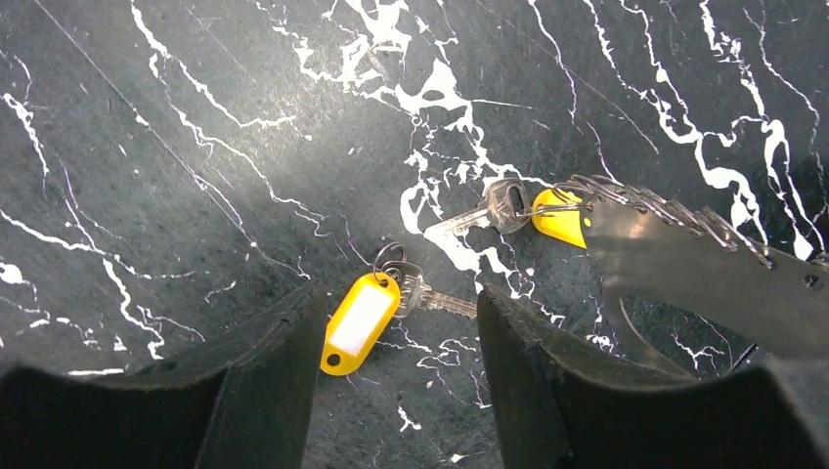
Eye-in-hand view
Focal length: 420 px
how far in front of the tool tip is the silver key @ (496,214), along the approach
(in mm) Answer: 51mm
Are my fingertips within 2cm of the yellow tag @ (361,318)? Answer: no
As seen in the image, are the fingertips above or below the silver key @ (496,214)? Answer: below
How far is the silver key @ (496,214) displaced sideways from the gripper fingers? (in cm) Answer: right by 4cm
